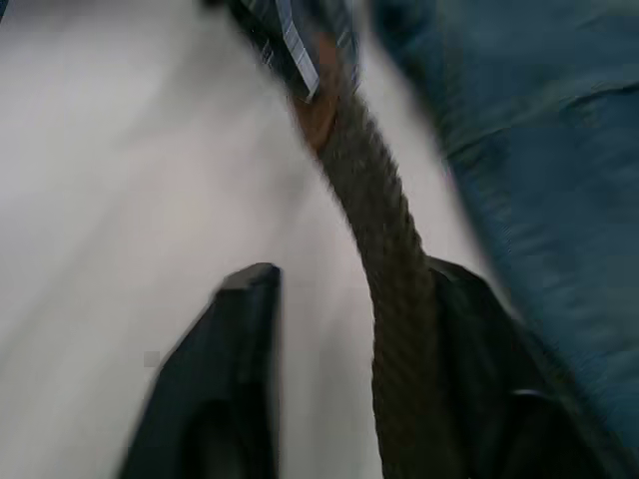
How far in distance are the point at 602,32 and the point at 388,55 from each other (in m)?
0.121

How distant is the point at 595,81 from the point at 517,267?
0.393 feet

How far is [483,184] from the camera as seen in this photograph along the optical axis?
0.583 feet

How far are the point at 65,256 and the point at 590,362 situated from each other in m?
0.207

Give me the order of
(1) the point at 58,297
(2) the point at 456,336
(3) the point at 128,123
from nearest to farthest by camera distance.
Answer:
(2) the point at 456,336 < (1) the point at 58,297 < (3) the point at 128,123

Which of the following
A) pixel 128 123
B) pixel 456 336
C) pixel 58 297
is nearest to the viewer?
pixel 456 336

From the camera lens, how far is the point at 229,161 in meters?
0.182

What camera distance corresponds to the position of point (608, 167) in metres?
0.178

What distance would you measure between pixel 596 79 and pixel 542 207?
90 millimetres

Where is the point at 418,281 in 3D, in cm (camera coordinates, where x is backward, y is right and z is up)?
(-6.9, 1.8, -0.9)

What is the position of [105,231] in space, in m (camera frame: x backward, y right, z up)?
(-0.162, -0.088, 0.000)

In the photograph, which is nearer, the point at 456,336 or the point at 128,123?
the point at 456,336

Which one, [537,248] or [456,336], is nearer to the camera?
[456,336]

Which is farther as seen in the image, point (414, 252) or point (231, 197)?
point (231, 197)

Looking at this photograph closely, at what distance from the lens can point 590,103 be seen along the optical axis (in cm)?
19.5

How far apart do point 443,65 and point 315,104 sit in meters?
0.136

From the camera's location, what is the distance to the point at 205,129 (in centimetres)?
19.1

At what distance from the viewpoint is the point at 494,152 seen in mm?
183

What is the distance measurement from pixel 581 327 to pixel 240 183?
0.497 feet

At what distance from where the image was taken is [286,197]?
17.2 cm

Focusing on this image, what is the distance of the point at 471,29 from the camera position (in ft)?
0.718

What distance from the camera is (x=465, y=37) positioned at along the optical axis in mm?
215

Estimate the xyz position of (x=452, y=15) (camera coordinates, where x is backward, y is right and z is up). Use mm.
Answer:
(-224, 79, 125)
